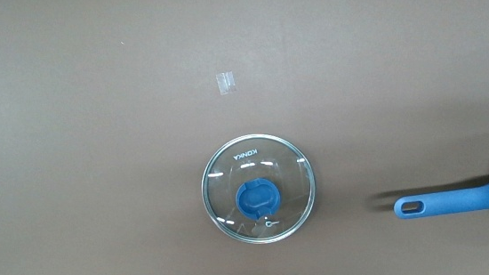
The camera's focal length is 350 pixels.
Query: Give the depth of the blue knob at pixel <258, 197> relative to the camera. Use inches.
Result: 18.8 inches.
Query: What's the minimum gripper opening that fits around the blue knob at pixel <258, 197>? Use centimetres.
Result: 5.9 centimetres.
